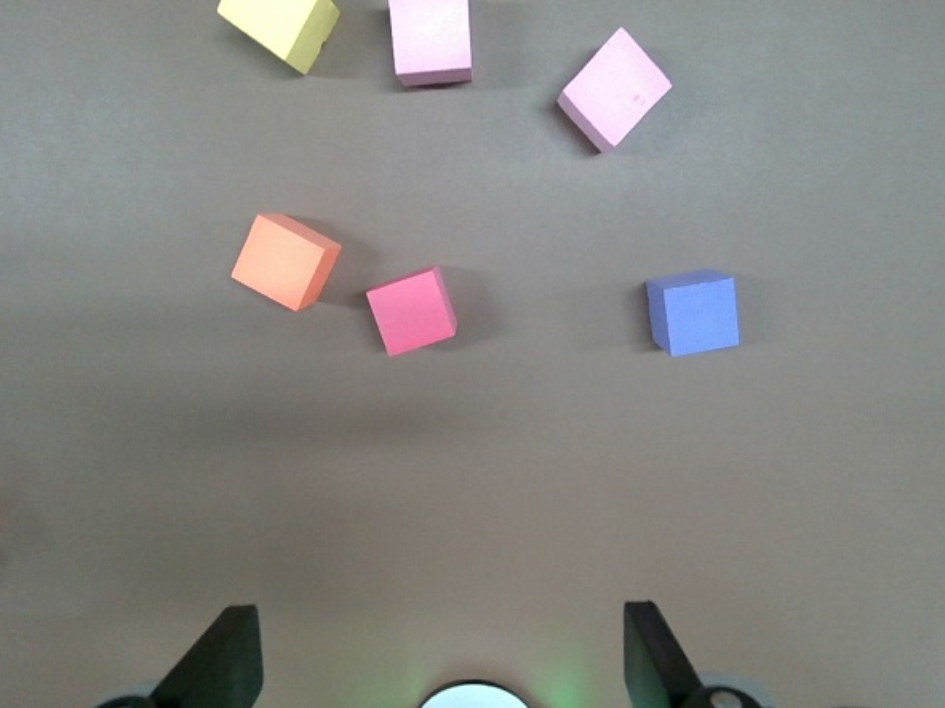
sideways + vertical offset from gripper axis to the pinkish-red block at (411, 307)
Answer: 4.8 cm left / 8.4 cm up
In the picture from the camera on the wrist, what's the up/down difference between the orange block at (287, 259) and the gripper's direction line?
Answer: 12.3 cm up
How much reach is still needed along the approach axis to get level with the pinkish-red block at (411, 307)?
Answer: 37.2 cm
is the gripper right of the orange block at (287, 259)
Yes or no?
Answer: yes
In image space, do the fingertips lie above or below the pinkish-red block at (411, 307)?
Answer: below
